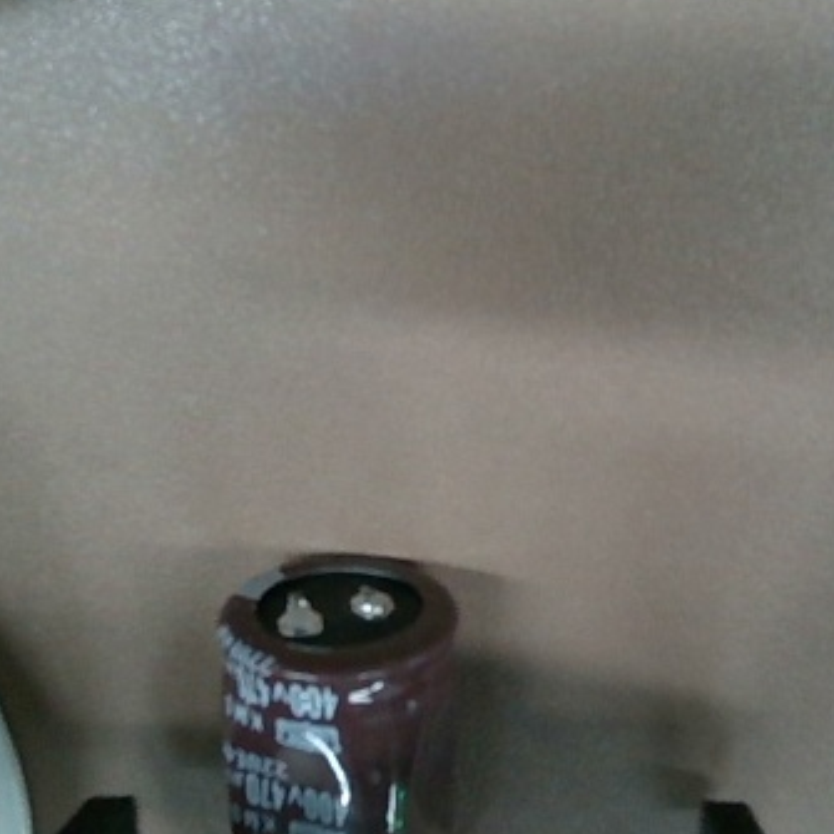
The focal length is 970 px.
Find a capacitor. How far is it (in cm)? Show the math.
Position in the image: (334, 641)
Edge pixels: (230, 797), (451, 797)
Apparent span = 451 − 230 = 221 px
Actual span ≈ 2.9 cm
Depth = focal length × actual span / apparent span = 970 × 2.9 / 221 = 12.7 cm
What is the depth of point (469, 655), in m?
0.141
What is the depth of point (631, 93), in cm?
11.0
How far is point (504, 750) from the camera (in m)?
0.147
